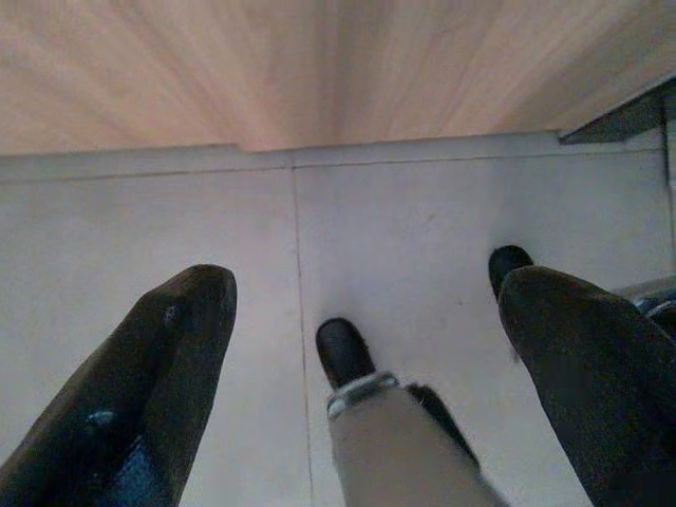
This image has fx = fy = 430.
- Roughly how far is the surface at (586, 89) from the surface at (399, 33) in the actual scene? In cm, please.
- Approx. 25.8 cm.
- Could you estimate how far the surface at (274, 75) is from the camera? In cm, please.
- Approx. 38.5 cm.
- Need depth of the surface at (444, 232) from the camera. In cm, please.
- Approx. 64.9 cm.
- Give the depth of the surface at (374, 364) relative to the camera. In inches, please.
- Approx. 25.2 in.
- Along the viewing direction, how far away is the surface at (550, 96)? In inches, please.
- Approx. 18.8 in.
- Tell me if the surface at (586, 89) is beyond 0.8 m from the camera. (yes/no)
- No.
